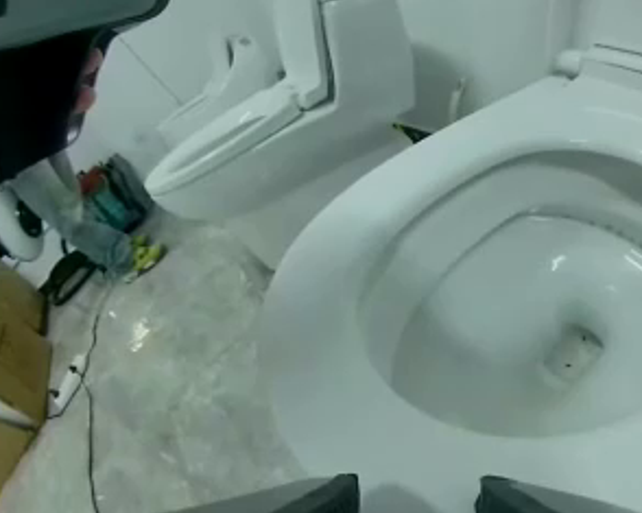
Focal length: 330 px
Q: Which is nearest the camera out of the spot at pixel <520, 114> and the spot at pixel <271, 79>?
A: the spot at pixel <520, 114>
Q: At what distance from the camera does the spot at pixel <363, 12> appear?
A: 65.0 cm
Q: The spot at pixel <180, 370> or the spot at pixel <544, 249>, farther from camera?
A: the spot at pixel <180, 370>
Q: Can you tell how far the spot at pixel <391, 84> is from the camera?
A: 75.8 cm
